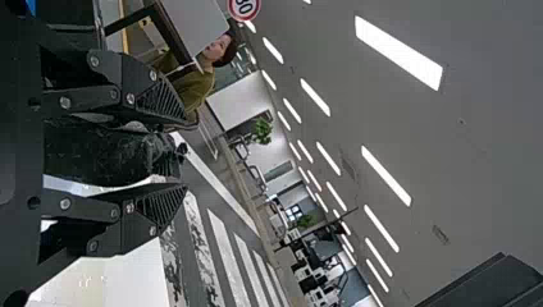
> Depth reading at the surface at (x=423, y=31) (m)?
2.37
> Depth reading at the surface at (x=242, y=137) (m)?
7.88
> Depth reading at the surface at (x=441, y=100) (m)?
2.57
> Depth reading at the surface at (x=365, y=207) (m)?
6.41
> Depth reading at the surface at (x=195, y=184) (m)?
3.93
